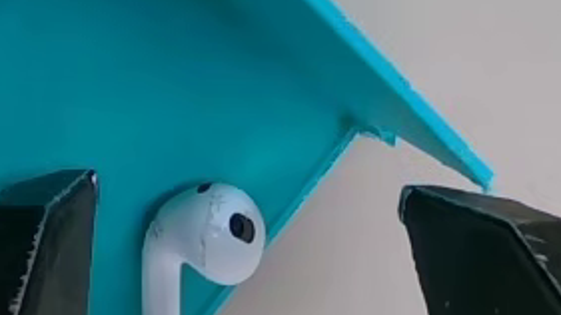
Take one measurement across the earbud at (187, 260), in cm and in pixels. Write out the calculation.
Actual size ≈ 2.4 cm
Edges: (142, 310), (247, 195)
Size in pixels = √((247 − 142)² + (310 − 195)²) = 156 px
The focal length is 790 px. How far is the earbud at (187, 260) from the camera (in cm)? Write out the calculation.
Depth = focal length × actual size ÷ size in pixels = 790 × 2.4 ÷ 156 = 12.2 cm
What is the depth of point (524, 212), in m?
0.08
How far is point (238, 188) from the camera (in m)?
0.12
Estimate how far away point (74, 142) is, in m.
0.11
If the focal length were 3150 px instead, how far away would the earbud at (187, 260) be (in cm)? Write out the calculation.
Depth = focal length × actual size ÷ size in pixels = 3150 × 2.4 ÷ 156 = 48.5 cm
